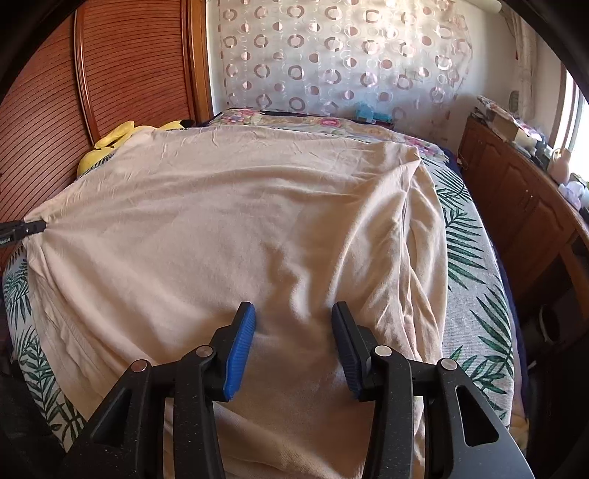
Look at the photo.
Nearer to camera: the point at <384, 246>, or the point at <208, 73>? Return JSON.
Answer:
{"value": "point at <384, 246>"}
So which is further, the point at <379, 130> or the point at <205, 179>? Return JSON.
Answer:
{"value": "point at <379, 130>"}
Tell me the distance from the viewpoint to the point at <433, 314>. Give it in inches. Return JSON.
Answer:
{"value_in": 4.6}
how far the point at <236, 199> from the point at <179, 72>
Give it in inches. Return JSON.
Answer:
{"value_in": 50.5}
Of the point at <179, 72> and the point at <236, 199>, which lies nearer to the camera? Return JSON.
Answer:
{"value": "point at <236, 199>"}
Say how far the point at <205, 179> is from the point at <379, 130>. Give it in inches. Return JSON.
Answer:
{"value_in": 53.3}
